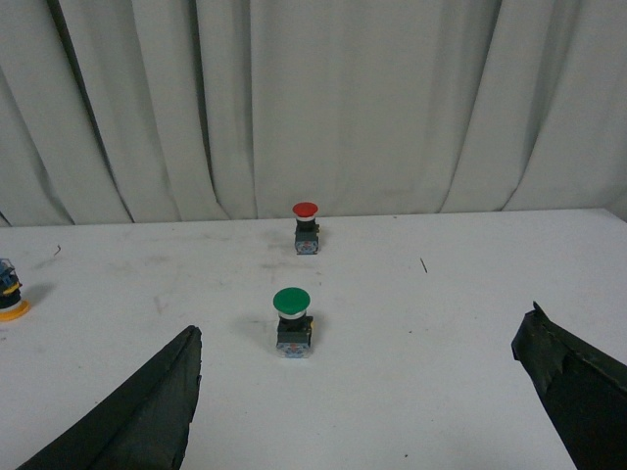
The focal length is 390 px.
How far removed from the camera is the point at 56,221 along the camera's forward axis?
70.6cm

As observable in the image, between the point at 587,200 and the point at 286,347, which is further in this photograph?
the point at 587,200

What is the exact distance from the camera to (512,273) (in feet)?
1.831

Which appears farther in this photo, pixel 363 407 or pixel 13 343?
pixel 13 343

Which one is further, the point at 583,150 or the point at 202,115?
the point at 583,150

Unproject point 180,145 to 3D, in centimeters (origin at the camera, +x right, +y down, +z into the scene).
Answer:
(-20.7, -14.7, 60.5)

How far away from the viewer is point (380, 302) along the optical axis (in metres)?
0.510

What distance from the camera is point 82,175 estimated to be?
25.40 inches

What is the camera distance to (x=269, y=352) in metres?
0.440

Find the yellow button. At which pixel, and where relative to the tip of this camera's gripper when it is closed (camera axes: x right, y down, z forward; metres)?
(8, 297), offset (-0.393, 0.050, 0.385)

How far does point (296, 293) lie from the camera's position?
0.411m

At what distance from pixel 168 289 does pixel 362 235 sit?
0.315m

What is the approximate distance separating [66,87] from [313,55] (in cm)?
36.3

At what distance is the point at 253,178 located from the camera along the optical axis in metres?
0.654

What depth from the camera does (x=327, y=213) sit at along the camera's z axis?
0.703 metres

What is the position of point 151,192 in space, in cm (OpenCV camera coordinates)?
(-27.9, -8.1, 66.7)

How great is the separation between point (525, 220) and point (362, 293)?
0.364 m

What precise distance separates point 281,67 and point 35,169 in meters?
0.447
